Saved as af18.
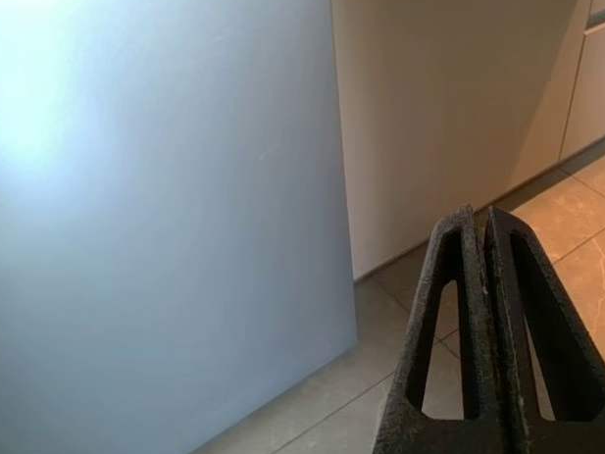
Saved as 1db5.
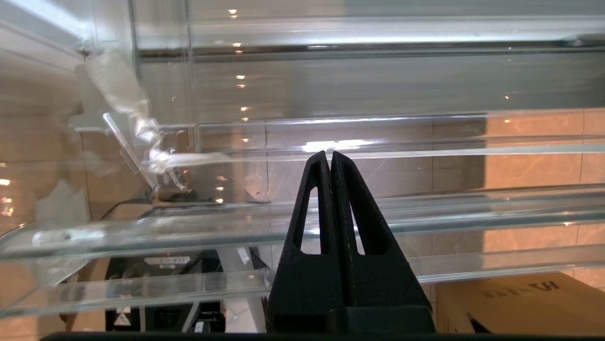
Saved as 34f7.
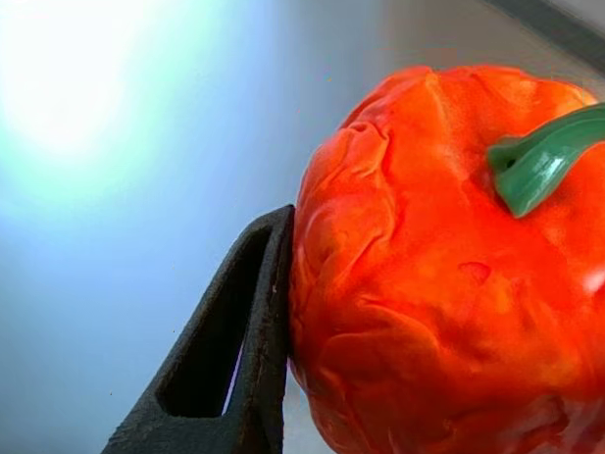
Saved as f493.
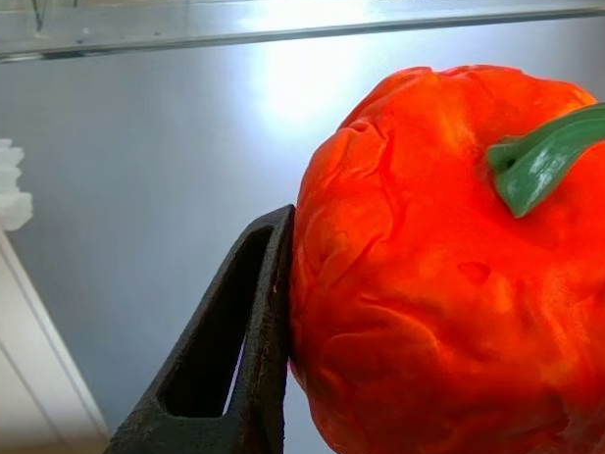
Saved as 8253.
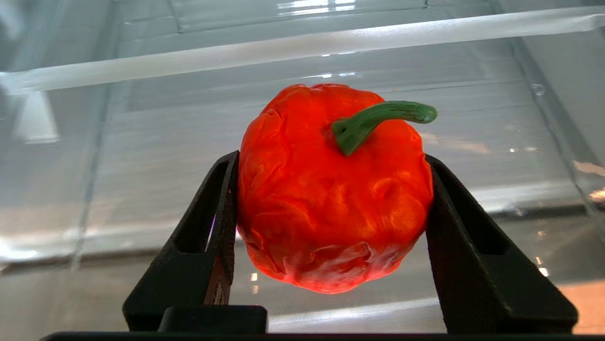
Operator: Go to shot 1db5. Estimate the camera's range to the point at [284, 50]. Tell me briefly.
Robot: 9.3 in.
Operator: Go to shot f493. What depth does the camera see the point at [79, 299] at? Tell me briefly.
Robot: Maybe 26.3 in.
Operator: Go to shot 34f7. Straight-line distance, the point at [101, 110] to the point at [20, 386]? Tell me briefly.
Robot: 14.9 in
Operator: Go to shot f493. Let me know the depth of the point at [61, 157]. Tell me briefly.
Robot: 21.7 in or so.
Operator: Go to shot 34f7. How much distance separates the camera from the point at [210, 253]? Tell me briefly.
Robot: About 33.5 in.
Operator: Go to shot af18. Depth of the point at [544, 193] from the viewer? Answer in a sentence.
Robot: I'd say 57.0 in.
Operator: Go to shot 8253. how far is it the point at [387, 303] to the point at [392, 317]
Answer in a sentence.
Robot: My estimate is 0.4 in.
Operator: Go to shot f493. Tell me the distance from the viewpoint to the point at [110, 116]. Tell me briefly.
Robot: Approximately 20.9 in.
